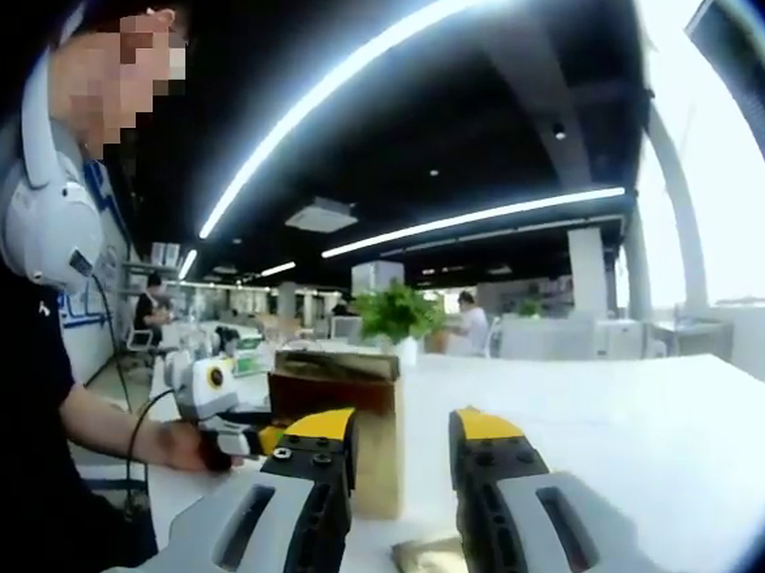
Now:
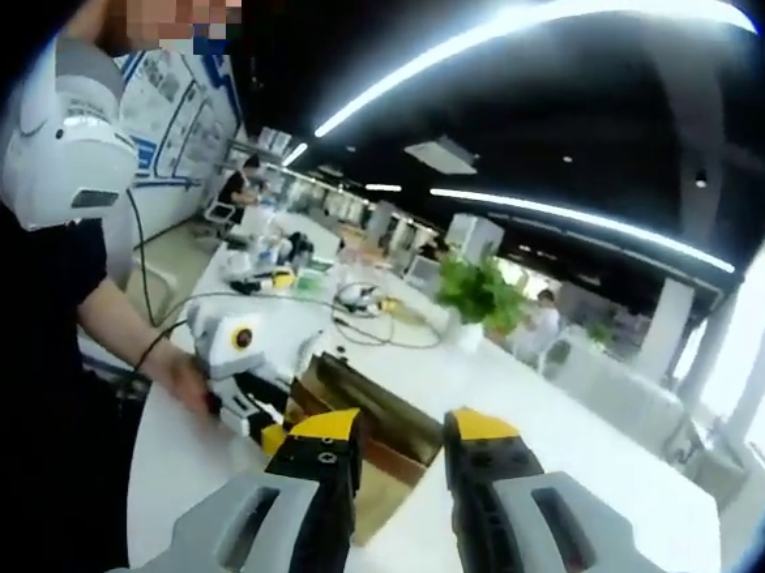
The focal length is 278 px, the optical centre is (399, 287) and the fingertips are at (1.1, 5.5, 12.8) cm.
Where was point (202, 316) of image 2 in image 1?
[177, 370]
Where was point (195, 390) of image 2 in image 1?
[189, 445]
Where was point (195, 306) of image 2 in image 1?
[169, 364]
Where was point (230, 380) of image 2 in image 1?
[216, 417]
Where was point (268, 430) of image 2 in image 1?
[264, 431]
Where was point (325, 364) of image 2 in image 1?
[295, 353]
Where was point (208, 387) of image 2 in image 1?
[200, 428]
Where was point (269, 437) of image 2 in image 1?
[266, 437]
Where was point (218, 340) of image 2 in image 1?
[197, 380]
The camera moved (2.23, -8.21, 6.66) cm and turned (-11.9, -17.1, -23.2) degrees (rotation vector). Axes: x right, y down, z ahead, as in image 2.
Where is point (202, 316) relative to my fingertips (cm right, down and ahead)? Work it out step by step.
Match in image 1: (177, 370)
Lens distortion: too large to triangulate
Depth by eye ≈ 23.1 cm
Right of the camera ≈ -20.0 cm
Down from the camera ≈ 2.9 cm
Offset = (right, down, depth) - fingertips = (-20.0, 2.9, 23.1) - (1.1, 5.5, 12.8) = (-21.1, -2.6, 10.3) cm
Between the fingers? no
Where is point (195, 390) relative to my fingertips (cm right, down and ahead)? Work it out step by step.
Match in image 1: (189, 445)
Lens distortion: too large to triangulate
Depth by eye ≈ 23.1 cm
Right of the camera ≈ -22.7 cm
Down from the camera ≈ 11.5 cm
Offset = (right, down, depth) - fingertips = (-22.7, 11.5, 23.1) - (1.1, 5.5, 12.8) = (-23.8, 6.0, 10.3) cm
Between the fingers? no
